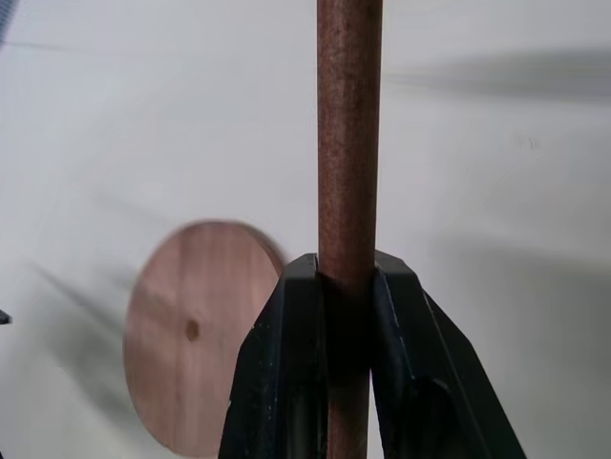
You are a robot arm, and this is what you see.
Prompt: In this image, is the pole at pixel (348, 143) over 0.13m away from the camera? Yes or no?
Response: no

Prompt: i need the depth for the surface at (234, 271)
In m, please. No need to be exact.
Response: 0.23

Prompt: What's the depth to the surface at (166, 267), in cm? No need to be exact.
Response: 26

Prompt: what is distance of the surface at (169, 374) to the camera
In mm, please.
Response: 240

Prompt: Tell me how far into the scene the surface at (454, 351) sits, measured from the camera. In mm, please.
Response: 63

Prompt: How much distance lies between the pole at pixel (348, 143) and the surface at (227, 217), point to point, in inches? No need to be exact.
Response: 7

